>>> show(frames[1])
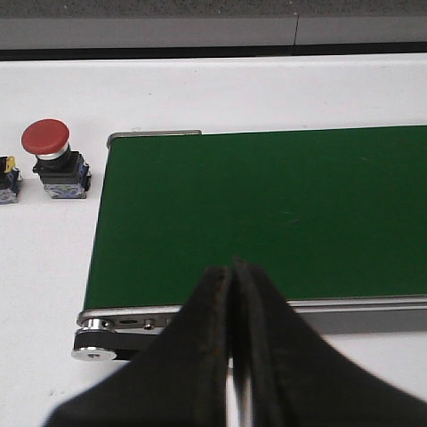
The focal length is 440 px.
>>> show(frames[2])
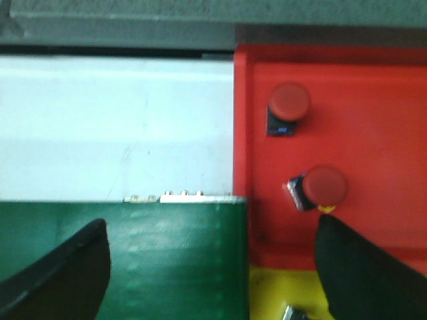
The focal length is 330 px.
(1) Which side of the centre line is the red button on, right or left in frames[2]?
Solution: Right
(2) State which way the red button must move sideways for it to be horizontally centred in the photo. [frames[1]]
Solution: Right
